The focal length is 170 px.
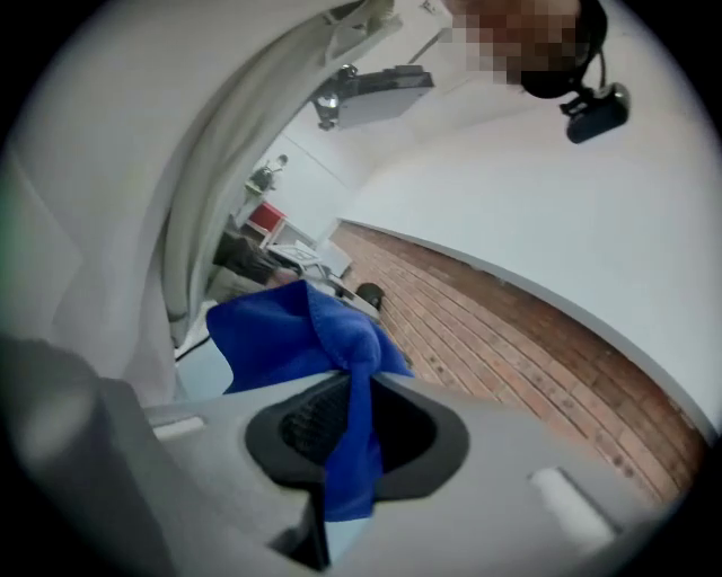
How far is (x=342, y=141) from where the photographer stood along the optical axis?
9.962 feet

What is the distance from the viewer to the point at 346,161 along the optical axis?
10.608ft

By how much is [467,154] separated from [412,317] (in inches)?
54.01

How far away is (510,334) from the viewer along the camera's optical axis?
20.25 inches

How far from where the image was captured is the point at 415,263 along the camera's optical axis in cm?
113.6

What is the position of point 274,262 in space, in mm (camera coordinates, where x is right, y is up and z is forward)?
(-110, 34, 202)

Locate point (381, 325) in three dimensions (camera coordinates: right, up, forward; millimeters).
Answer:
(132, -234, 1078)

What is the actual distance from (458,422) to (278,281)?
20.3 centimetres

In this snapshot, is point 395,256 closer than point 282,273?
No

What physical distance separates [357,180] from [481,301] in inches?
147.84

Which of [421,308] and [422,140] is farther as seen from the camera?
[422,140]

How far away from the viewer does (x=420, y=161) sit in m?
1.70

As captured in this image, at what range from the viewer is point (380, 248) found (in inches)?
63.79

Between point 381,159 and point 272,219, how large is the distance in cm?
268.7

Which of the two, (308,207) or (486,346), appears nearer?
(486,346)

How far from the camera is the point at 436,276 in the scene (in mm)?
946

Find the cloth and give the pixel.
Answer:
[306, 333]

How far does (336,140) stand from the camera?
118.13 inches
